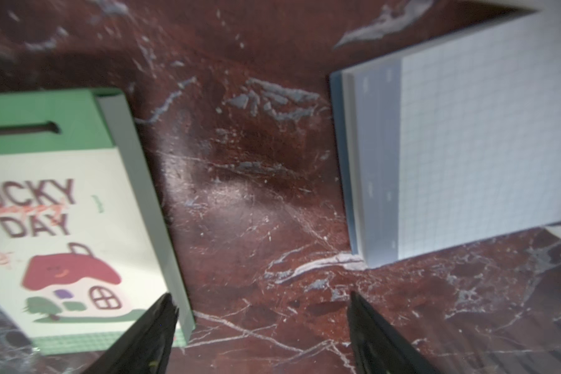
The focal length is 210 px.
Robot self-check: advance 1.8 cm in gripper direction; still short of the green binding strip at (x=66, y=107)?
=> No.
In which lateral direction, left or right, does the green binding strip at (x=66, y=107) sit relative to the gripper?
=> left
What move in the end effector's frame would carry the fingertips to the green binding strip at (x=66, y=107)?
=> Left 6.3 cm / up 7.8 cm / forward 0.8 cm.
